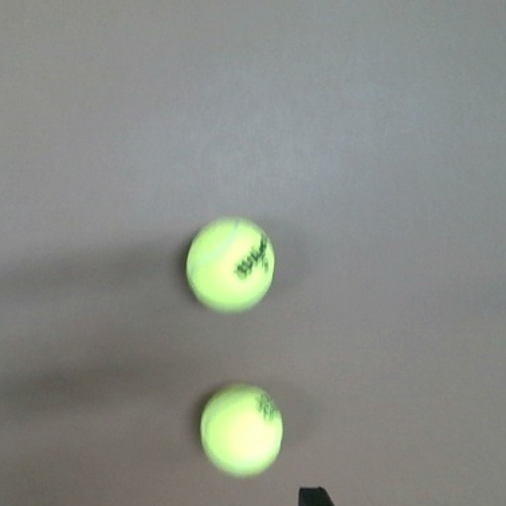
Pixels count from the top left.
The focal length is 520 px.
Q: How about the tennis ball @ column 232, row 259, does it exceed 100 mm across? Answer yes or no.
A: no
